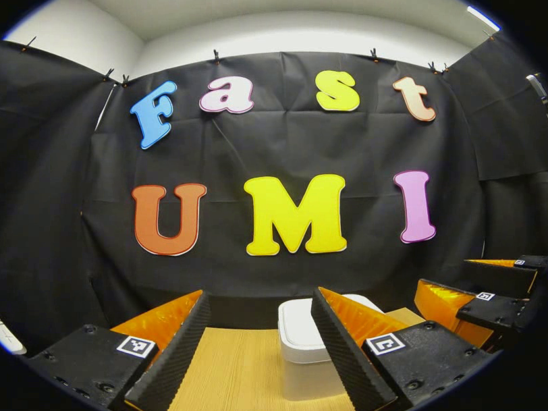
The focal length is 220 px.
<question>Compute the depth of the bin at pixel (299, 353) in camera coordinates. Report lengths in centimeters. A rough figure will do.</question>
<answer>Approximately 26 cm.</answer>
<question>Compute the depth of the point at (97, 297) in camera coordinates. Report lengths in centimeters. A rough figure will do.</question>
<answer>Approximately 59 cm.</answer>
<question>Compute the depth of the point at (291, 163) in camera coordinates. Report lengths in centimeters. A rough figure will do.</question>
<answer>Approximately 69 cm.</answer>
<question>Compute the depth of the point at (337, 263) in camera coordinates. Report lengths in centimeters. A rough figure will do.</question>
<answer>Approximately 67 cm.</answer>
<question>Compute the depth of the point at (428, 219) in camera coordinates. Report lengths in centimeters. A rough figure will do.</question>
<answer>Approximately 64 cm.</answer>
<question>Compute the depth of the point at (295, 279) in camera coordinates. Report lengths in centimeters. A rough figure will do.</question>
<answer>Approximately 66 cm.</answer>
